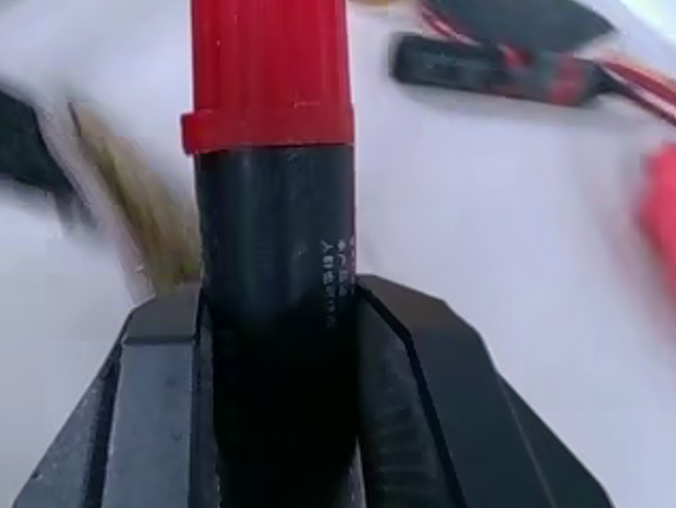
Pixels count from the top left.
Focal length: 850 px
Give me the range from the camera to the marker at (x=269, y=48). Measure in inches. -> The marker at (x=269, y=48) sits about 3.5 inches away.
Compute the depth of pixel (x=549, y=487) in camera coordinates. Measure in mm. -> I'd say 67 millimeters.
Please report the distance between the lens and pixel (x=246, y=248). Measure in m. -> Looks like 0.090 meters.
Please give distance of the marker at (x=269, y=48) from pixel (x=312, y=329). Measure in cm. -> Somewhere around 3.1 centimeters.
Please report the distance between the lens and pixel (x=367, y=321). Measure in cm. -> Pixel (x=367, y=321) sits about 9.2 centimeters away.
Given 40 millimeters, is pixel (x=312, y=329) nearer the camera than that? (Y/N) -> N.
